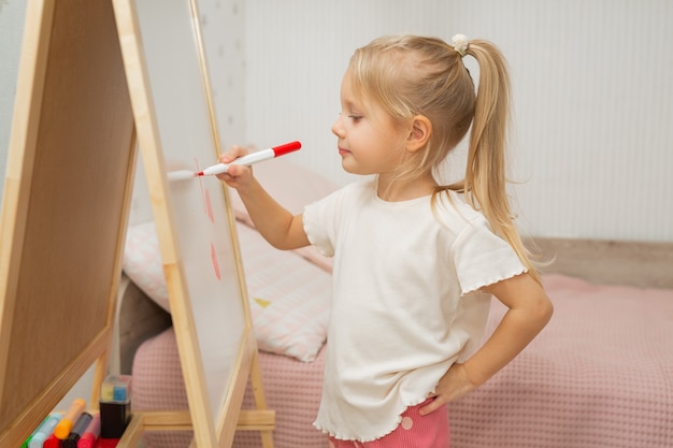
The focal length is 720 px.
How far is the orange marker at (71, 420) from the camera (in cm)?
112.4
